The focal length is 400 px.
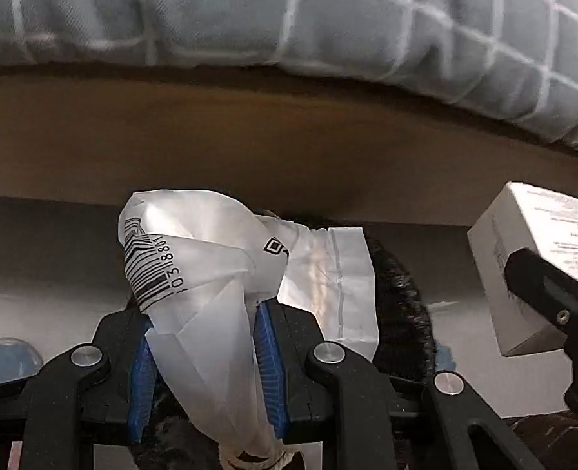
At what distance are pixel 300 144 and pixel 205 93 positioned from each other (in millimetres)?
75

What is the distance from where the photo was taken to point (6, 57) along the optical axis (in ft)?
0.364

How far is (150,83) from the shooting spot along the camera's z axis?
6.52 inches

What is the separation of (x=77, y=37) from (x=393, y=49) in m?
0.117

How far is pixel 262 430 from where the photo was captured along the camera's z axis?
4.13 inches

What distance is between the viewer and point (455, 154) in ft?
0.844

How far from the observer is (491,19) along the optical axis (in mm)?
138

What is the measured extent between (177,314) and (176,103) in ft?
0.422

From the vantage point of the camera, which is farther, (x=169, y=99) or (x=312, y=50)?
(x=169, y=99)

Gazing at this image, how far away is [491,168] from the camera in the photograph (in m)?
0.284

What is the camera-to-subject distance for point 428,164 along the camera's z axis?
27.2cm

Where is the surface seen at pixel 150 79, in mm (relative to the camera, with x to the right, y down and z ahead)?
(-62, -72, 164)

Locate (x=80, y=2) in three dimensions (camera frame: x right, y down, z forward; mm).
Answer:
(-65, -76, 100)

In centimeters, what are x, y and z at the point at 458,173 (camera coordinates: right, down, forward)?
(13.4, -4.3, 28.8)

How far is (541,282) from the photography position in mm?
133

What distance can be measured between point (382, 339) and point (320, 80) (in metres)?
0.296

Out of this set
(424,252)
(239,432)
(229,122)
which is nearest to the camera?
(239,432)

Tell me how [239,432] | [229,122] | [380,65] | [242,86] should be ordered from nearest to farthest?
1. [239,432]
2. [380,65]
3. [242,86]
4. [229,122]

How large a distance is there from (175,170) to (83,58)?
13.7 cm

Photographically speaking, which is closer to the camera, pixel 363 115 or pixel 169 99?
pixel 169 99

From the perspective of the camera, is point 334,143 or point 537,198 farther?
point 334,143

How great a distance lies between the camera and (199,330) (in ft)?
0.301

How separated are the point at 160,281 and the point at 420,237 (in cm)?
67.3
